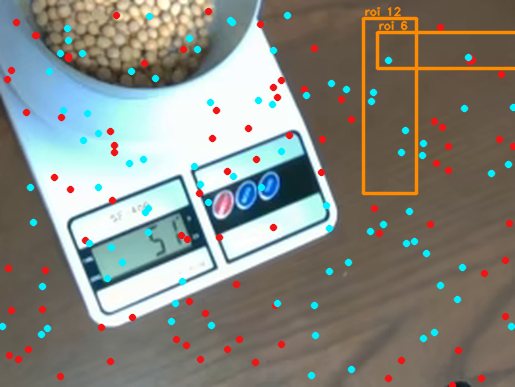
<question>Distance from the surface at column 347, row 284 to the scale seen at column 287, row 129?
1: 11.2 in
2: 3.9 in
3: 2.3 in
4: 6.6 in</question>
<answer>2</answer>
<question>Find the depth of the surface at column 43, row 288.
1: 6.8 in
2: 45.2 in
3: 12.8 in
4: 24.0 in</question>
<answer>3</answer>
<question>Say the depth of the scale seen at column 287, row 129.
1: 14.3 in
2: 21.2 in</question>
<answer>1</answer>
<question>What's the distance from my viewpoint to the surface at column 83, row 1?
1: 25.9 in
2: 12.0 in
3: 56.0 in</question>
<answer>2</answer>
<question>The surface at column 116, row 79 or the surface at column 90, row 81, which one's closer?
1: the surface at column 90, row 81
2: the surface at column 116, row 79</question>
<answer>1</answer>
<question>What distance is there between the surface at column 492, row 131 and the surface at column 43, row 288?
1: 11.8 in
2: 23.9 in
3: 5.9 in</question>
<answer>1</answer>
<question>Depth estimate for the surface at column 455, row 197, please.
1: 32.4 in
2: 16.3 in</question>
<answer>2</answer>
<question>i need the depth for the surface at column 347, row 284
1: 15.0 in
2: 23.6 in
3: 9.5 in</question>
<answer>1</answer>
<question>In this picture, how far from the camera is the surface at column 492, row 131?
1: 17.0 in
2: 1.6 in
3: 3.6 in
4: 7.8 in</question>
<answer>1</answer>
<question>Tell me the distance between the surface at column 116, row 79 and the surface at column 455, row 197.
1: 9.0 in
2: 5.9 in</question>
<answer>1</answer>
